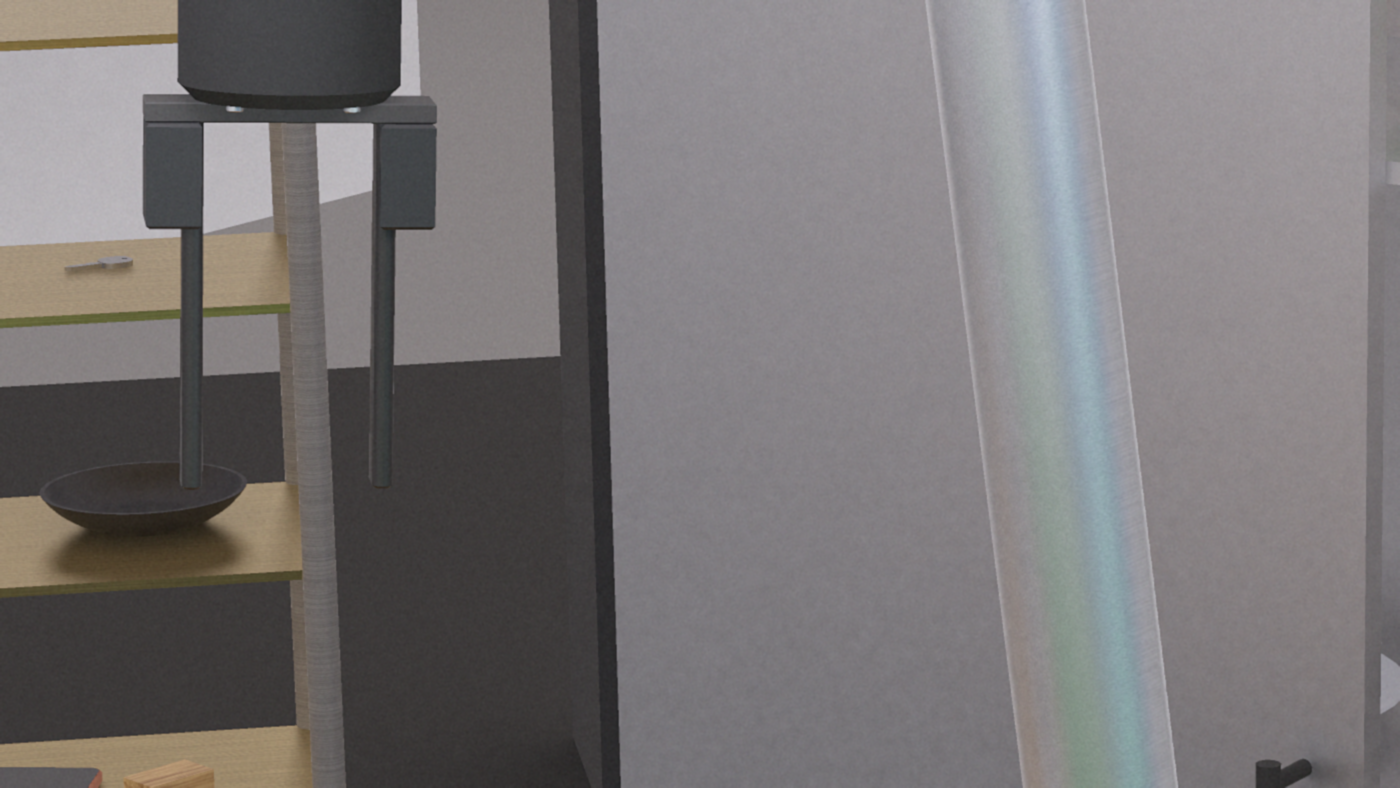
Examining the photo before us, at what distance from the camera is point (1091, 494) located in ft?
4.16

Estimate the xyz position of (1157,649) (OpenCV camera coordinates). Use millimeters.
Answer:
(124, 69, 1289)

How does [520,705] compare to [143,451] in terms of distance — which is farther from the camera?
[143,451]

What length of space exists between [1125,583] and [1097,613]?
0.01 m

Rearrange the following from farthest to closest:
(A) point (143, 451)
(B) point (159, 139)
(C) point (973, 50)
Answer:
(A) point (143, 451) → (B) point (159, 139) → (C) point (973, 50)

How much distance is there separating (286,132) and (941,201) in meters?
0.90

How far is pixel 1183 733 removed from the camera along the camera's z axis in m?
2.07

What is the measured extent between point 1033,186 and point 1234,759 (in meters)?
0.84

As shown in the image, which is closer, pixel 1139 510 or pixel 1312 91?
pixel 1139 510

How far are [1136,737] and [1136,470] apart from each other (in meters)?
0.07

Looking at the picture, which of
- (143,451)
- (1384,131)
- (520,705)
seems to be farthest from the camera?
(143,451)

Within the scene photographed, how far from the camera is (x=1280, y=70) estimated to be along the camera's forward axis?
6.461 ft

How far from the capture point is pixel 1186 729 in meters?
2.07

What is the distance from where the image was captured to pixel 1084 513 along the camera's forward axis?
1269 millimetres

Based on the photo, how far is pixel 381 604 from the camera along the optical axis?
478.4cm

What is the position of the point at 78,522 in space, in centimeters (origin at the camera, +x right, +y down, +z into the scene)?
(-40.0, 8.3, 305.5)

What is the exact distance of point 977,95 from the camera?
4.109 feet

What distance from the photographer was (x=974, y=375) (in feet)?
4.20

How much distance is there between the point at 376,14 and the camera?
1.38 m

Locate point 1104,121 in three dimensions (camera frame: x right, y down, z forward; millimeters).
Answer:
(173, -116, 2028)

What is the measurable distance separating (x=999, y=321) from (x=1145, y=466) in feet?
2.62

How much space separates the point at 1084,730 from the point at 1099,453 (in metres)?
0.08

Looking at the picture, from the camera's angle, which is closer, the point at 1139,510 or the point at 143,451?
the point at 1139,510
